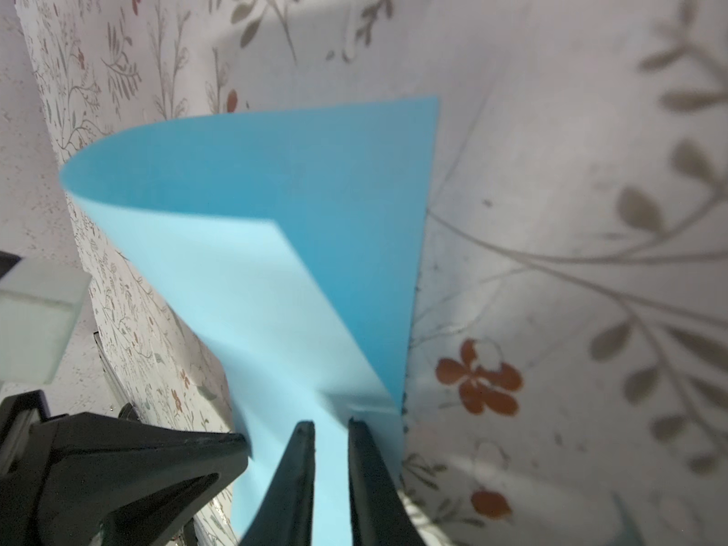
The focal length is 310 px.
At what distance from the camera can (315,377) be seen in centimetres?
10.0

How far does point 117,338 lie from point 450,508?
438 mm

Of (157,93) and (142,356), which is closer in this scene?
(157,93)

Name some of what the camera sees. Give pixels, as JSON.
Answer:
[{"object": "paper", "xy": [259, 292]}]

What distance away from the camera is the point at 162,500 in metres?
0.142

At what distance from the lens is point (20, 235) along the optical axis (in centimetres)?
41.1

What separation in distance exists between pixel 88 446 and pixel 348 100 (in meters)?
0.159

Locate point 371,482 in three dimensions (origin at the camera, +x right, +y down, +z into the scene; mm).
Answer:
(1, 44, 70)

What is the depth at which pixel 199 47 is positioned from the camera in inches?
4.08

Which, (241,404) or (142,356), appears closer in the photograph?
(241,404)

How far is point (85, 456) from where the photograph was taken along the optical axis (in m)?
0.112

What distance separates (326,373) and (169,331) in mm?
168

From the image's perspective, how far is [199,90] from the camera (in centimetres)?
11.0

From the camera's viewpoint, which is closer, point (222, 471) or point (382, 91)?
point (382, 91)

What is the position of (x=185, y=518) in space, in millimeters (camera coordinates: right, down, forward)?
(-87, 111, 142)

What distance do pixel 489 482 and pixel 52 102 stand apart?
0.489 metres

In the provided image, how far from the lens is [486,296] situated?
0.063 meters

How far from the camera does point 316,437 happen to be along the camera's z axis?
0.111m
